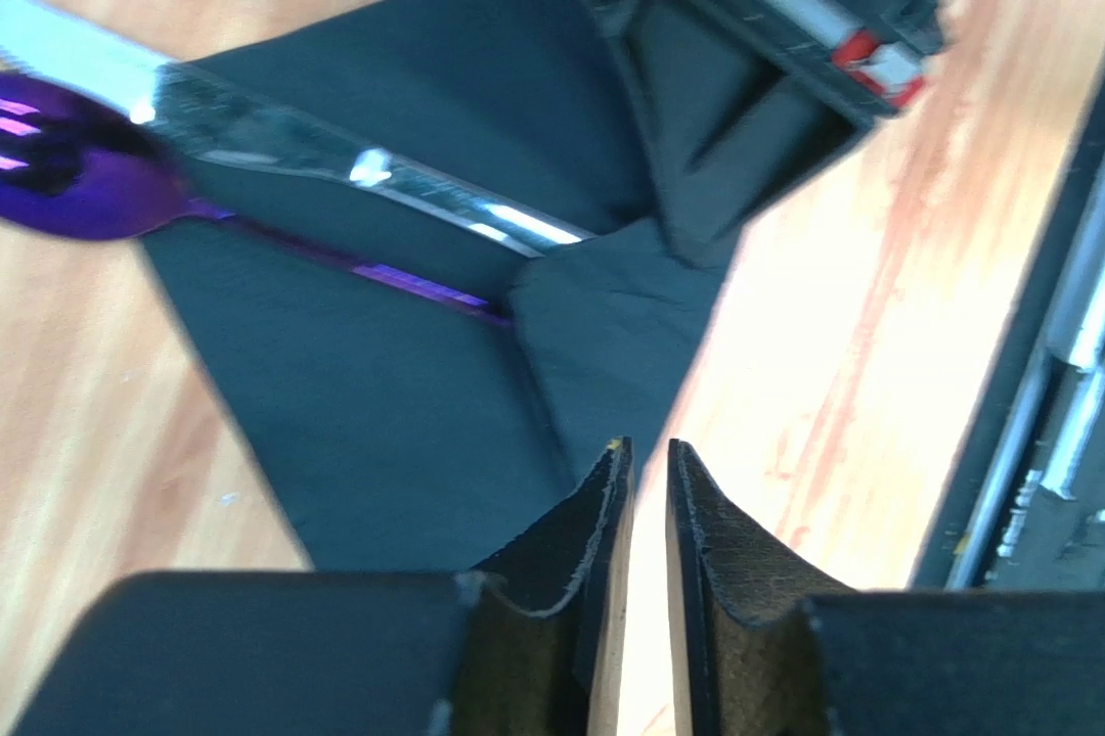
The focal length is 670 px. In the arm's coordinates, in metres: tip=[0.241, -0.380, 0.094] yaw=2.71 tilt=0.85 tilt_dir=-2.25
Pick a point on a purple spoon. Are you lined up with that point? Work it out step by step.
Purple spoon: pixel (81, 176)
Where the gripper would land if it went straight down: (587, 414)
Offset right in the image: about -0.133 m
Offset up in the image: about 0.067 m
Image right, in the arm's axes = (cos(yaw), sin(yaw)) = (cos(2.71), sin(2.71)) = (-0.908, 0.418)
Image up, in the arm's axes = (-sin(yaw), cos(yaw)) = (-0.418, -0.908)
Move = offset right * image right + offset up * image up = -0.133 * (-0.908, 0.418) + 0.067 * (-0.418, -0.908) = (0.093, -0.116) m
New position = tip + move = (0.241, -0.380) + (0.093, -0.116) = (0.334, -0.496) m
Length of the move = sqrt(0.093^2 + (-0.116)^2) = 0.149 m
Lined up (within 0.02 m)? 0.149 >= 0.02, so no
